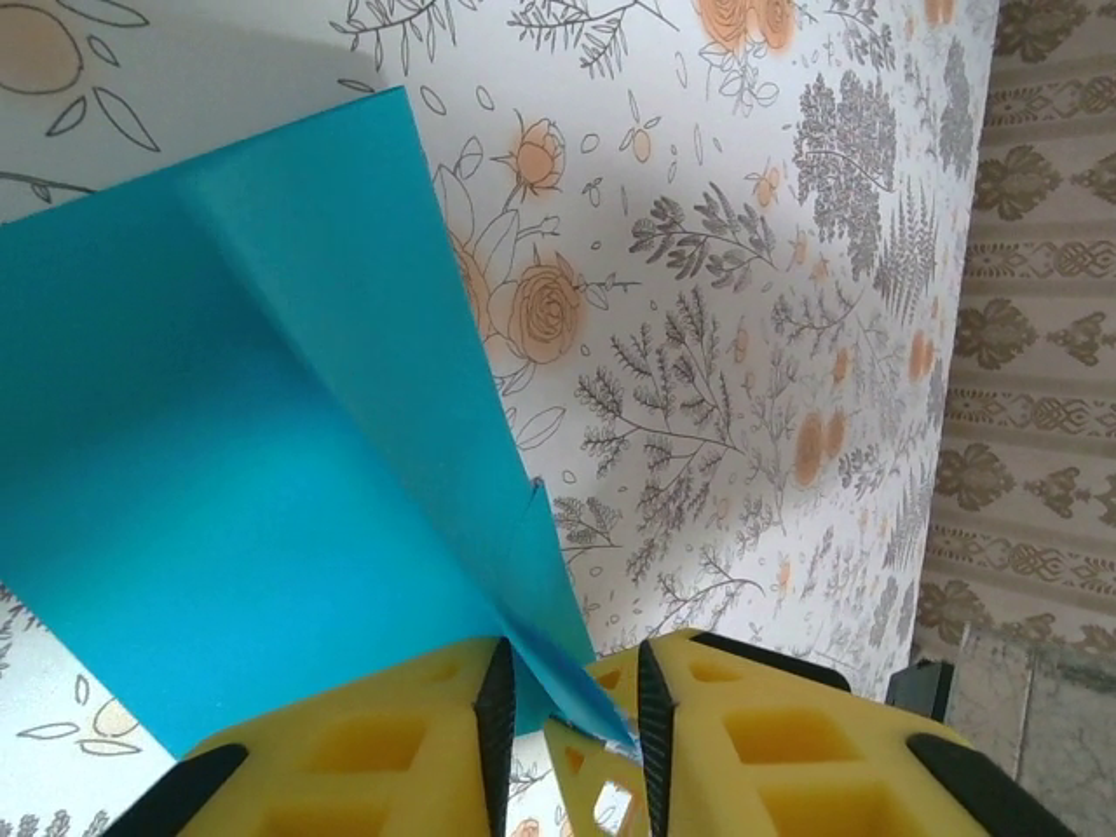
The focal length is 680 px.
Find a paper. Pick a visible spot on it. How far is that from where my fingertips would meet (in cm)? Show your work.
Where the fingertips would meet: at (577, 668), depth ≈ 9.4 cm
Paper: at (264, 438), depth ≈ 12.2 cm
Forward = object depth − fingertip depth = 12.2 − 9.4 = 2.8 cm
Right of the fingertips ≈ -5.6 cm
Down from the fingertips ≈ -3.1 cm
Distance = √(forward² + right² + down²) = √(2.8² + (-5.6)² + (-3.1)²) = 7.0 cm
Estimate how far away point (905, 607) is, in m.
0.61
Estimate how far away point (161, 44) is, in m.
0.10
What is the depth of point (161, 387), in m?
0.11
